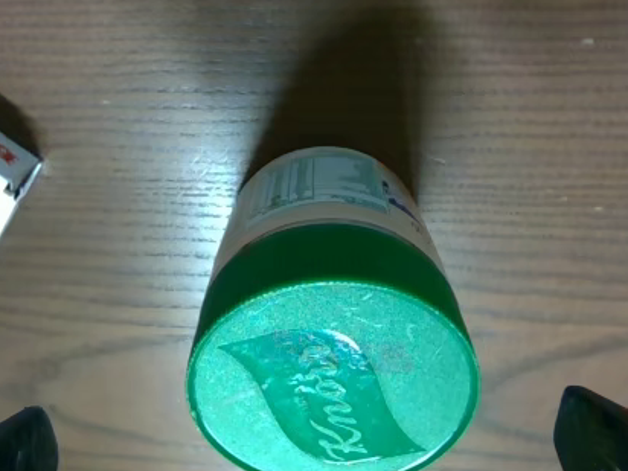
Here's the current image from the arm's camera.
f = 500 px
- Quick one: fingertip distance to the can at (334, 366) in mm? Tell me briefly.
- Measured from the fingertips, the can at (334, 366) is 18 millimeters away.
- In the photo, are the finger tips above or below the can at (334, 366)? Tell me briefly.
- In the photo, the finger tips are below the can at (334, 366).
